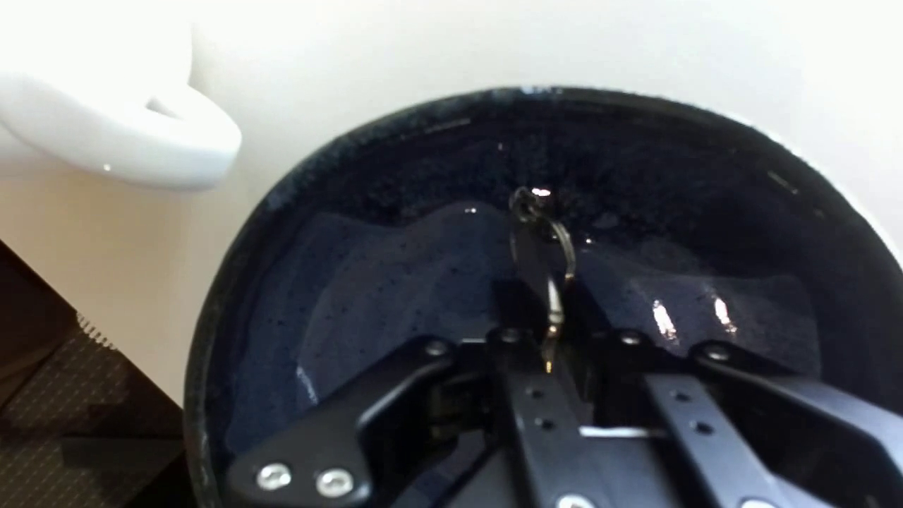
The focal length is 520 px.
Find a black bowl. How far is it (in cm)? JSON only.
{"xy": [368, 255], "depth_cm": 16.8}
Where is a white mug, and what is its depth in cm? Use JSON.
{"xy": [104, 110], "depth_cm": 9.4}
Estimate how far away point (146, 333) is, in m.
0.198
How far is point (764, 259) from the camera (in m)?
0.144
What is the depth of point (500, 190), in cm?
16.1
